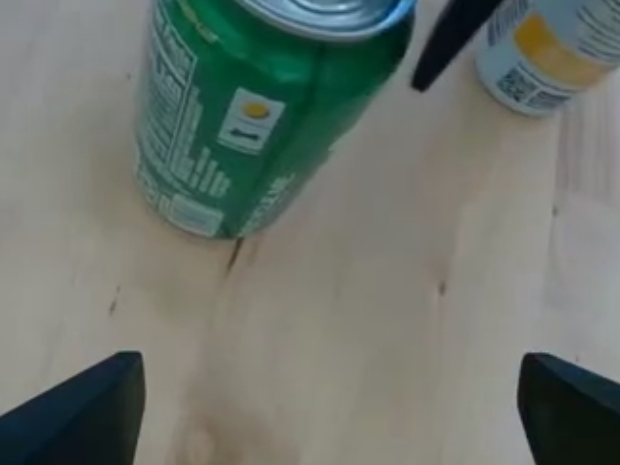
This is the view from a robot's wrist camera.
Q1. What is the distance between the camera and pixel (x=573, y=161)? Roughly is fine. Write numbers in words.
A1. Three hundred eleven millimetres

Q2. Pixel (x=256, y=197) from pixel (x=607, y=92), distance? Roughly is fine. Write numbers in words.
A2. Two hundred twenty-nine millimetres

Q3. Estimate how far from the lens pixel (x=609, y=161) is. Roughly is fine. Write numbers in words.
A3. Three hundred nineteen millimetres

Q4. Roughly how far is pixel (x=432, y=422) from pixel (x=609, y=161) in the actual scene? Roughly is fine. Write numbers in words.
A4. One hundred sixty-seven millimetres

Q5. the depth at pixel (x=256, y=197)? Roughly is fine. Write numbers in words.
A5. One hundred ninety-five millimetres

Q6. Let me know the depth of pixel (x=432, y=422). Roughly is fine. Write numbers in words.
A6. Two hundred forty-three millimetres

